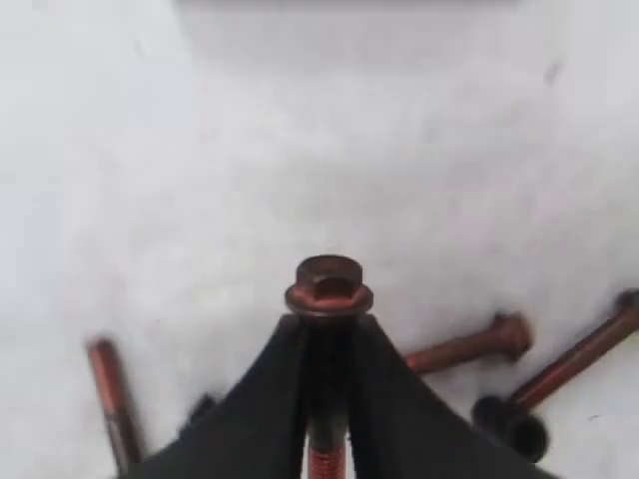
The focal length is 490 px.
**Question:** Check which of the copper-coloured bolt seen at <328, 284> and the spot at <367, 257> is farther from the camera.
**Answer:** the spot at <367, 257>

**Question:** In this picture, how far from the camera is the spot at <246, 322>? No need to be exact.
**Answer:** 207mm

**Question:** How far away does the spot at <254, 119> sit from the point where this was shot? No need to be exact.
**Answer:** 207mm

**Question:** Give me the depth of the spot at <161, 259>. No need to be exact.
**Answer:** 204mm

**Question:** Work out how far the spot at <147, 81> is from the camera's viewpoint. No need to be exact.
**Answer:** 204mm

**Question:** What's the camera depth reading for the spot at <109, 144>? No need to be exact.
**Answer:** 203mm

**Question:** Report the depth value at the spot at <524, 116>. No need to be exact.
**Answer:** 217mm

